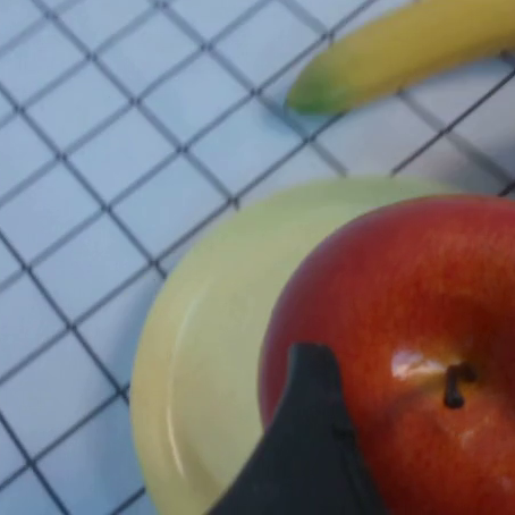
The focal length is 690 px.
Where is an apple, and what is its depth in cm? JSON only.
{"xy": [459, 345], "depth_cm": 12.0}
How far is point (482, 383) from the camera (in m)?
0.12
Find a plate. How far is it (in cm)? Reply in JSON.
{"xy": [210, 323], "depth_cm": 30.0}
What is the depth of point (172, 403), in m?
0.29
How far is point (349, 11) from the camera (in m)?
0.35
